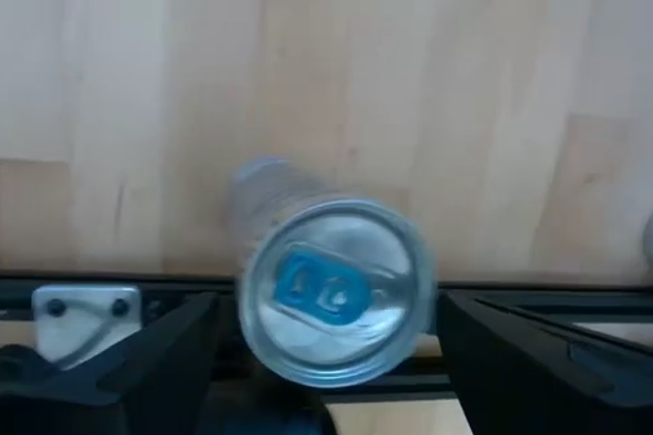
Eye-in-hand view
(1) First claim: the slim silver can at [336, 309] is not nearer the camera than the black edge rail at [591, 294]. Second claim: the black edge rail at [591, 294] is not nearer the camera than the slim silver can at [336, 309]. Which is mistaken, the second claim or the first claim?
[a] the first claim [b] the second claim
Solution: a
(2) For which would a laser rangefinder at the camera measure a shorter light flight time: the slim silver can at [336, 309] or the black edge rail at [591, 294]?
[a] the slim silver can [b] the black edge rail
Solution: a
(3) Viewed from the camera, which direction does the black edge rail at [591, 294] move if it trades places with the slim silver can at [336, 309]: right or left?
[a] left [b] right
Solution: a
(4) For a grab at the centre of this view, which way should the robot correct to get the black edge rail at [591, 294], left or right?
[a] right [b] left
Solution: a
